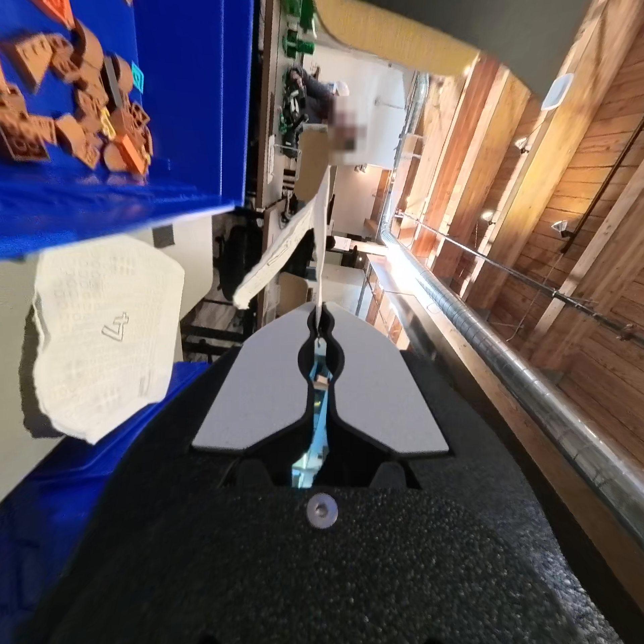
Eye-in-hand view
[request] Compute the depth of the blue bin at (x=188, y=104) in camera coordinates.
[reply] 26.6 centimeters
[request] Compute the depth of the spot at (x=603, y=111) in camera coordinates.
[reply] 248.9 centimeters
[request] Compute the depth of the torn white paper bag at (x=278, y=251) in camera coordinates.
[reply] 16.0 centimeters
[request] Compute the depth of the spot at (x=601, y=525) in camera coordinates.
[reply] 156.3 centimeters
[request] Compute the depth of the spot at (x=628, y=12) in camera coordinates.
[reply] 222.4 centimeters
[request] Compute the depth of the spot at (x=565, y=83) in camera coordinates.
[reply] 242.5 centimeters
